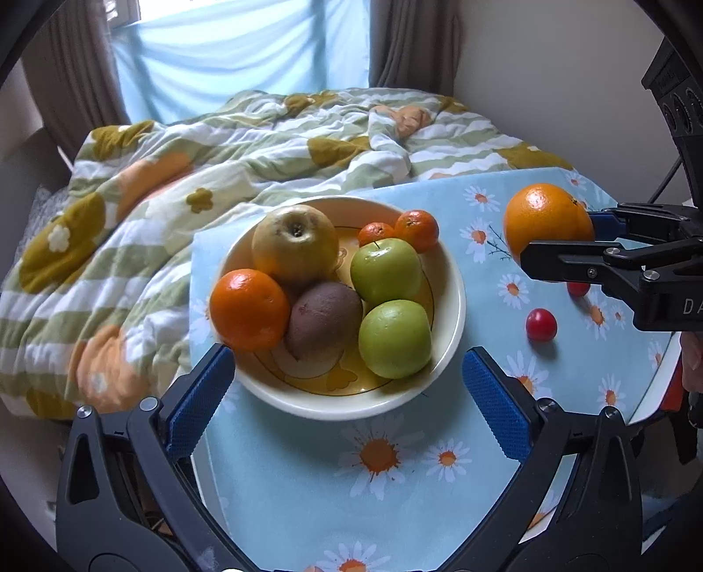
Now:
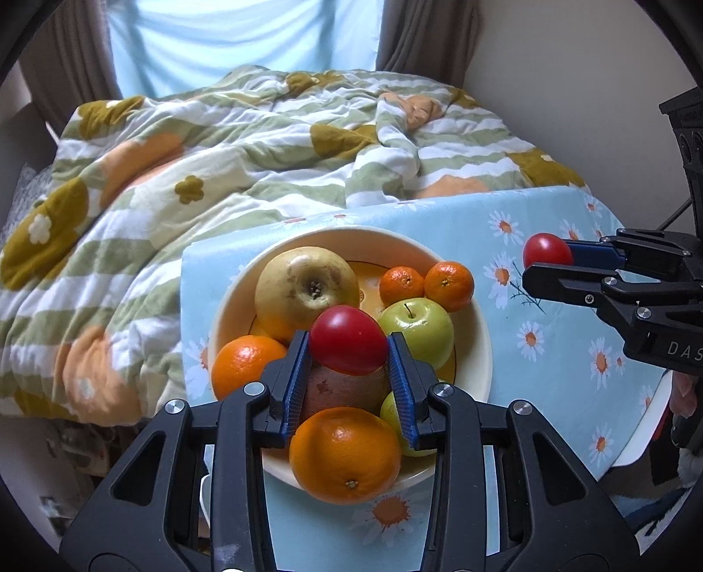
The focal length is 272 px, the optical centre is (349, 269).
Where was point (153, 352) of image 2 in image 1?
[165, 341]
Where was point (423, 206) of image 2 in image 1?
[402, 186]
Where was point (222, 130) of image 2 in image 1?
[227, 149]
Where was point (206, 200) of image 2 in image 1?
[216, 210]
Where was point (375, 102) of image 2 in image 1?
[367, 115]
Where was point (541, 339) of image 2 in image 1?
[524, 290]
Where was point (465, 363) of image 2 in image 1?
[441, 301]
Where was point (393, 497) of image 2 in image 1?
[379, 439]
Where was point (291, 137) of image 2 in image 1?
[290, 150]
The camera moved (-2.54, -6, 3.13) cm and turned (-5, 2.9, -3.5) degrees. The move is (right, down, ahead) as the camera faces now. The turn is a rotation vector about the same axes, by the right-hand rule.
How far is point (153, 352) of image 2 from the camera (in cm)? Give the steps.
Same point in image 1: (165, 341)
Lens distortion: too large to triangulate
Depth by eye ~ 32.8 cm
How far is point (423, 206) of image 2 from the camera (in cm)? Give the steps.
Same point in image 1: (402, 186)
Lens distortion: small
With the camera's turn undone = (402, 186) rotated by (5, -2.9, 3.5) degrees = (395, 163)
Shift in y = 163 - 206 = -43 px
Pixels from centre = 163 - 269 = -106 px
Depth = (focal length * move down - pixels from centre * move ahead) / shift = (272 * (-6) - (-106) * 3.13) / (-43) = (-1632 - (-331.78)) / (-43) = -1300.22 / (-43) = 30.2 cm
